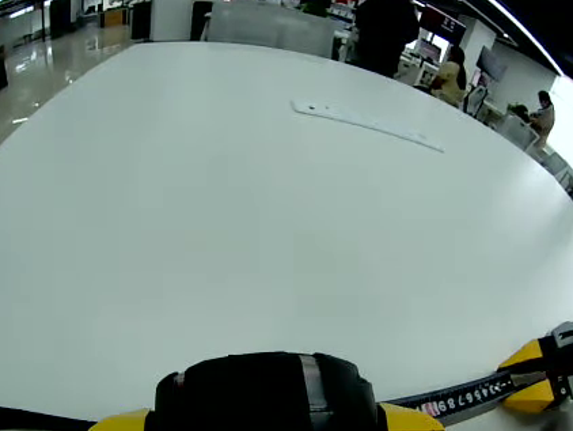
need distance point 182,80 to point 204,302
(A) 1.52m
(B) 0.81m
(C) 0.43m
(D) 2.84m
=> (C)
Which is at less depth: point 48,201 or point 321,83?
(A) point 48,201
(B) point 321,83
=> (A)
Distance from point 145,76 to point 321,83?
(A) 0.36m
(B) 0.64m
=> (A)
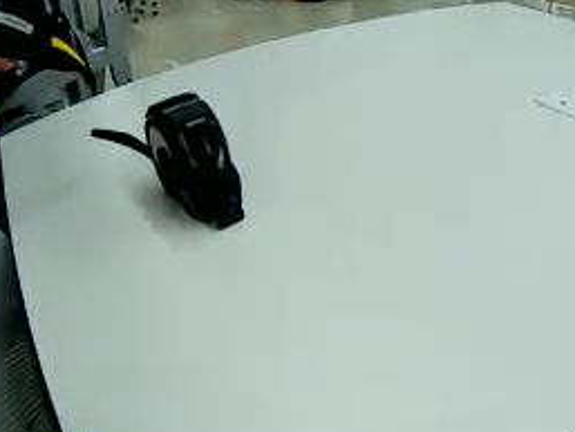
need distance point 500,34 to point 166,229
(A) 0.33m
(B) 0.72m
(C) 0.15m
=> (B)
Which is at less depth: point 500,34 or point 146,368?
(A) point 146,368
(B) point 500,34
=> (A)
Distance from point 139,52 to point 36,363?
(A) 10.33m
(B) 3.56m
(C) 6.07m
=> (B)
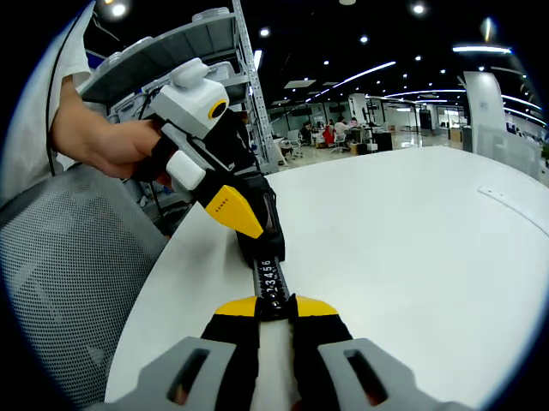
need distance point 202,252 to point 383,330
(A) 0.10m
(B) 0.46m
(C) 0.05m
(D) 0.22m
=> (D)
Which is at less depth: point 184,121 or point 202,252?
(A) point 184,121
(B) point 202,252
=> (A)
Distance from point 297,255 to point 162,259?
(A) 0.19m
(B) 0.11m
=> (A)
